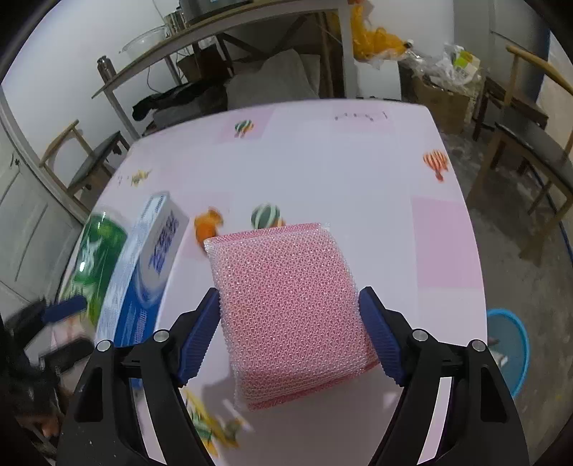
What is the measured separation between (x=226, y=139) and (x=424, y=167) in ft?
0.978

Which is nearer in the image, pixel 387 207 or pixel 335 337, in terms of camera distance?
pixel 335 337

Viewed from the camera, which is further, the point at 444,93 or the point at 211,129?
the point at 444,93

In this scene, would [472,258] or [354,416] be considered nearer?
[354,416]

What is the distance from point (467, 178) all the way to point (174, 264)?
3.691 ft

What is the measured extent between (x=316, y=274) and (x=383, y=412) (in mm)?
115

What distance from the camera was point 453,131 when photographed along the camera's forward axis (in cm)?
91.8

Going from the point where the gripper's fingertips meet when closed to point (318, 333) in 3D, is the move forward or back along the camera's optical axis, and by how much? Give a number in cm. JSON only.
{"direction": "back", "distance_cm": 2.5}

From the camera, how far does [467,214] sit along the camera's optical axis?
0.583 feet

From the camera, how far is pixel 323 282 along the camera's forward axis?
12.0 cm

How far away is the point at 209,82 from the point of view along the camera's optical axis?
870mm

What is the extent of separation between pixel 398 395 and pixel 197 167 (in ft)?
1.191

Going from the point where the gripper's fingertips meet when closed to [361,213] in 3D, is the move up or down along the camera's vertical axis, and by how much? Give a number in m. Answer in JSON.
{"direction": "up", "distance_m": 0.057}

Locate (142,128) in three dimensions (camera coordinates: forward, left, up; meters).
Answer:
(1.132, 1.048, 0.744)

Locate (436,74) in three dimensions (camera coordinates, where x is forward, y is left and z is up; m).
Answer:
(0.781, -0.801, 0.906)

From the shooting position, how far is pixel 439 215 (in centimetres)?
18.3

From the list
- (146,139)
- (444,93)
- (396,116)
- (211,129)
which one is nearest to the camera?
(396,116)

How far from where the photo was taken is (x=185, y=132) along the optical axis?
1.307 feet

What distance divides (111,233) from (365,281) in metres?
0.280

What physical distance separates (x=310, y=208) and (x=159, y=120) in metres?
1.119

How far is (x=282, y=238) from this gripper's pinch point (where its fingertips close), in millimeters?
37

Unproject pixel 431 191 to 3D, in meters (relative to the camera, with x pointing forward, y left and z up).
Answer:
(0.199, -0.148, 0.047)

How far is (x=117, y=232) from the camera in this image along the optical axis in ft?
0.679

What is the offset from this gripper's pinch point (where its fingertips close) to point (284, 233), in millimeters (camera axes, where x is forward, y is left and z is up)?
(13, 6, 38)

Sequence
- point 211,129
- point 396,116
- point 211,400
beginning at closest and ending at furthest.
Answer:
point 211,400 < point 396,116 < point 211,129

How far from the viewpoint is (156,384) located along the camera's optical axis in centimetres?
4.5

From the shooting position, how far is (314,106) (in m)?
0.326
